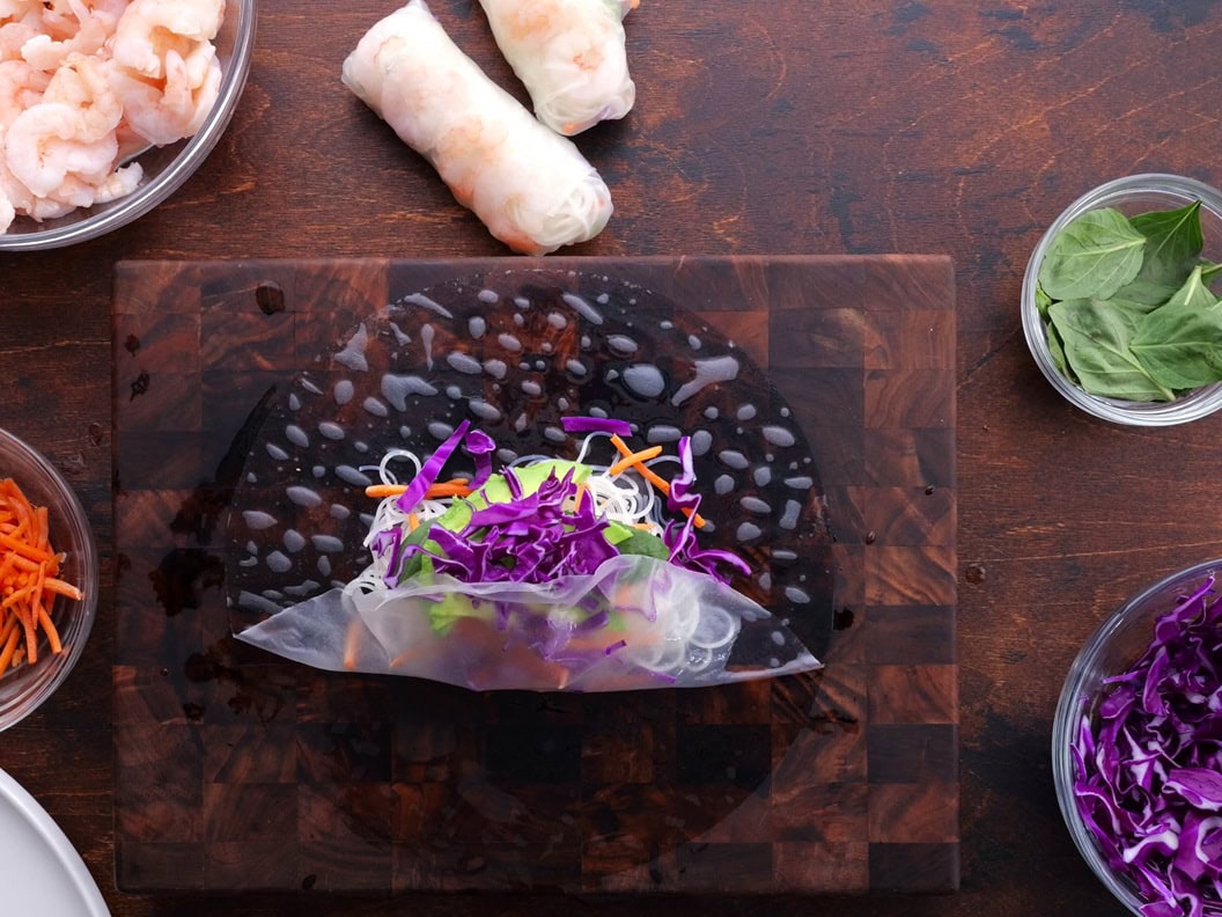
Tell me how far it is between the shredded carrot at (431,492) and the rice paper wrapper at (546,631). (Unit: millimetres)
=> around 68 millimetres
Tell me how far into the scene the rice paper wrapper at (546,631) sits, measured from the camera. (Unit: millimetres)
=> around 530 millimetres
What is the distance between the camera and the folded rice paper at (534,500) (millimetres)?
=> around 531 millimetres
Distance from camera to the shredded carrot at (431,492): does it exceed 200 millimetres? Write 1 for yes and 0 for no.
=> 1
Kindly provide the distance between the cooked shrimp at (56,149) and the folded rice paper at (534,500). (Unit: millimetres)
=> around 221 millimetres
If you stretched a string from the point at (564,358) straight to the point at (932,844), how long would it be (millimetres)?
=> around 229 millimetres
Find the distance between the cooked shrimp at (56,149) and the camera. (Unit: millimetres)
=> around 553 millimetres
